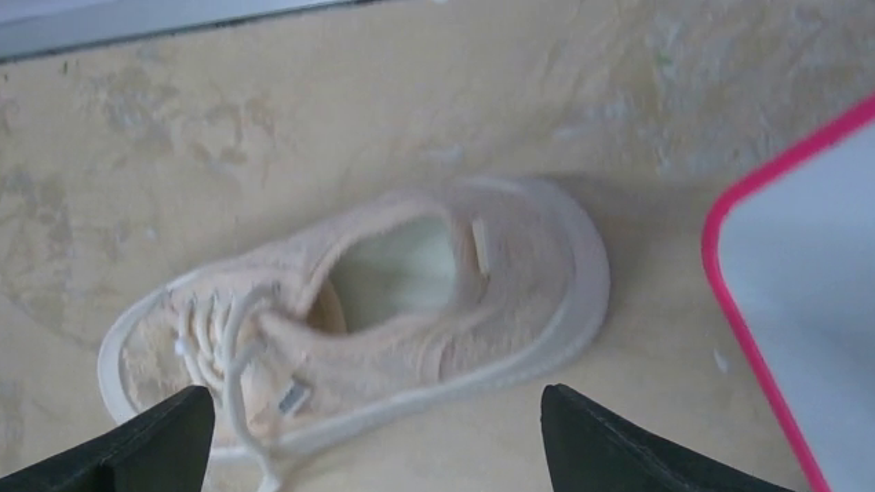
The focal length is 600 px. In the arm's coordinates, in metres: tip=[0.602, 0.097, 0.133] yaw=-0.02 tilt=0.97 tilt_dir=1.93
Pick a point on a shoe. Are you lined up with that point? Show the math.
Shoe: at (437, 252)
Where the gripper would land if it went straight down: (465, 375)
Offset right in the image ≈ -0.004 m
Offset up in the image ≈ 0.041 m
Image right, in the arm's axes = (cos(yaw), sin(yaw)) = (cos(-0.02), sin(-0.02)) = (1.000, -0.020)
Image up, in the arm's axes = (-sin(yaw), cos(yaw)) = (0.020, 1.000)
Move = offset right · image right + offset up · image up = -0.004 · (1.000, -0.020) + 0.041 · (0.020, 1.000) = (-0.003, 0.041) m
Goal = tip + move = (0.602, 0.097) + (-0.003, 0.041) = (0.599, 0.138) m
Length of the move = √((-0.003)² + 0.041²) = 0.041 m
Lined up (within 0.02 m)? 0.041 ≥ 0.02, so no
